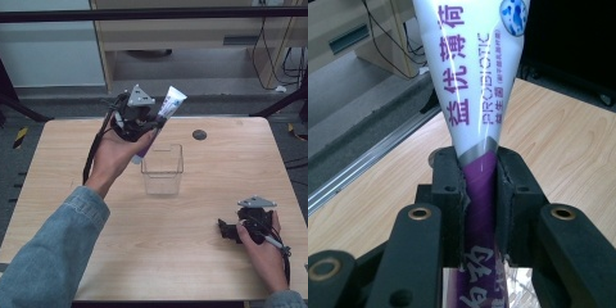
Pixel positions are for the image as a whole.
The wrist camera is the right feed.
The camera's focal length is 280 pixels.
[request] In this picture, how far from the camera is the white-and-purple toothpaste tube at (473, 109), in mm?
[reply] Approximately 91 millimeters.
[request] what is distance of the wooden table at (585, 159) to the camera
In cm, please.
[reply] I'd estimate 42.2 centimeters.
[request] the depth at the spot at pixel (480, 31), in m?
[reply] Depth: 0.087 meters.
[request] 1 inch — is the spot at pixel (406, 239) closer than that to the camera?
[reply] No.
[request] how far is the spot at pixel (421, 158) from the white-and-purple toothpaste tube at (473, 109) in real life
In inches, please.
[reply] approx 14.5 inches
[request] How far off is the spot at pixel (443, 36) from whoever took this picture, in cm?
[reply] Roughly 8.8 centimeters.
